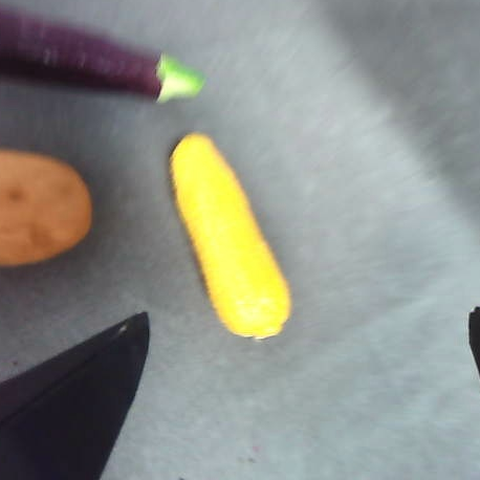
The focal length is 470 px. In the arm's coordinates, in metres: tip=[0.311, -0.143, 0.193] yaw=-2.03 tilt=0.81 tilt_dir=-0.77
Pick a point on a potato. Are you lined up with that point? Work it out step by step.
Potato: pixel (28, 199)
Spot straight below the gripper: (223, 382)
Gap right in the picture ≈ -0.109 m
Gap up in the picture ≈ 0.081 m
Picture right, in the arm's axes = (cos(yaw), sin(yaw)) = (cos(-2.03), sin(-2.03)) = (-0.443, -0.896)
Picture up, in the arm's axes = (-sin(yaw), cos(yaw)) = (0.896, -0.443)
Move = gap right · picture right + gap up · picture up = -0.109 · (-0.443, -0.896) + 0.081 · (0.896, -0.443) = (0.121, 0.062) m
Goal = tip + move = (0.311, -0.143) + (0.121, 0.062) = (0.432, -0.081) m
Distance to move = √(0.121² + 0.062²) = 0.136 m
Lined up (within 0.02 m)? 0.136 ≥ 0.02, so no
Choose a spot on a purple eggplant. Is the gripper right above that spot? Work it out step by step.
Purple eggplant: pixel (11, 44)
Spot straight below the gripper: (223, 382)
Gap right in the picture ≈ -0.143 m
Gap up in the picture ≈ 0.186 m
Picture right, in the arm's axes = (cos(yaw), sin(yaw)) = (cos(-2.03), sin(-2.03)) = (-0.443, -0.896)
Picture up, in the arm's axes = (-sin(yaw), cos(yaw)) = (0.896, -0.443)
Move = gap right · picture right + gap up · picture up = -0.143 · (-0.443, -0.896) + 0.186 · (0.896, -0.443) = (0.230, 0.046) m
Goal = tip + move = (0.311, -0.143) + (0.230, 0.046) = (0.541, -0.097) m
Distance to move = √(0.230² + 0.046²) = 0.235 m
Lined up (within 0.02 m)? 0.235 ≥ 0.02, so no
